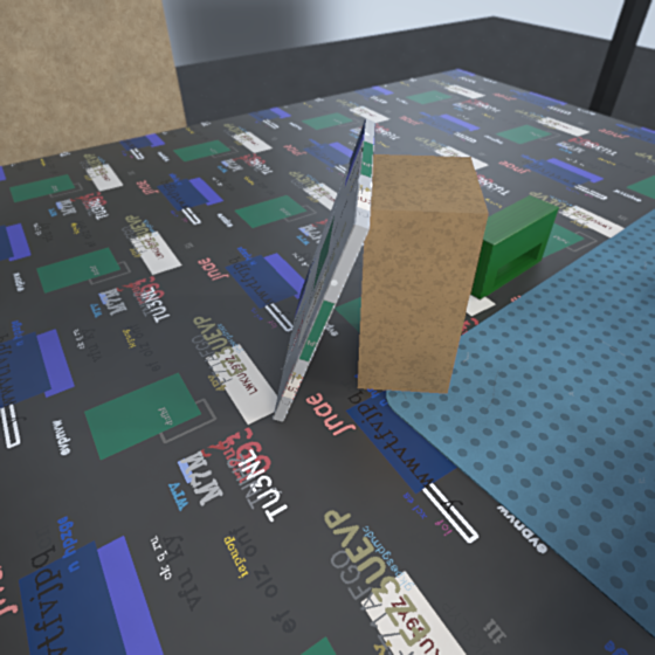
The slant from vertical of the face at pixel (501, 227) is 90°.
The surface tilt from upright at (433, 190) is 90°.
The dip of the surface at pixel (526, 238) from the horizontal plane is 90°.
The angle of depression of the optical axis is 42°.
